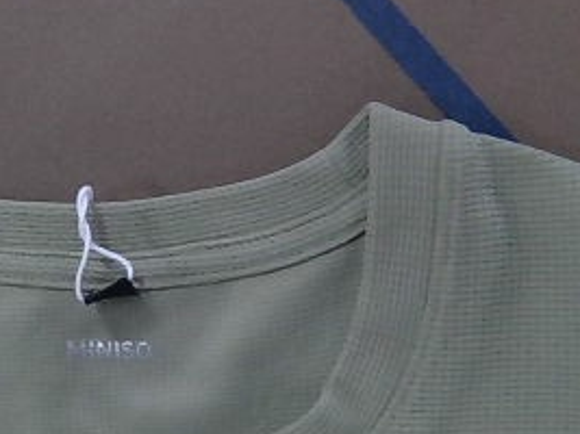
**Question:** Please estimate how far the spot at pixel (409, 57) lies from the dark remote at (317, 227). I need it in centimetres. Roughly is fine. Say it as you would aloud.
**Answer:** Dark remote not found.

